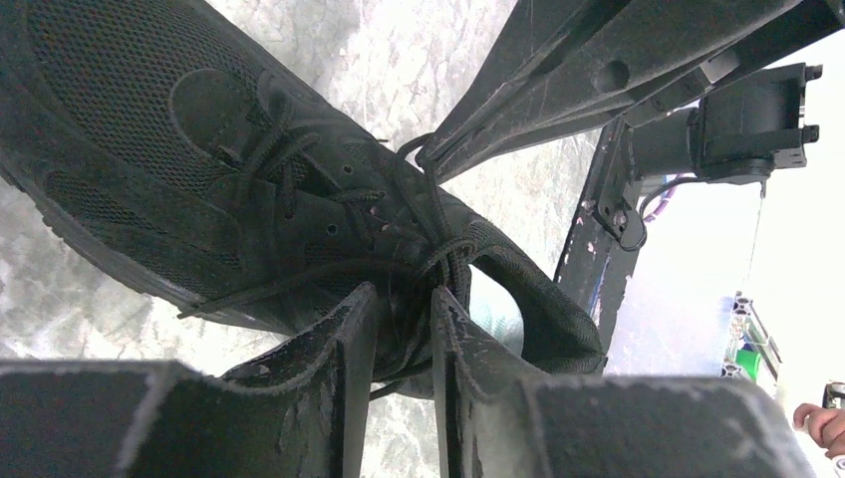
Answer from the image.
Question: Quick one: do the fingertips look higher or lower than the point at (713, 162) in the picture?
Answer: lower

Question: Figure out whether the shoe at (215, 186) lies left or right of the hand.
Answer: left

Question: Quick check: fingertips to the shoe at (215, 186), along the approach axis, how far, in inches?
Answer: 0.8 inches

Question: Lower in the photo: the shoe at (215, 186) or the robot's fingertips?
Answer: the robot's fingertips

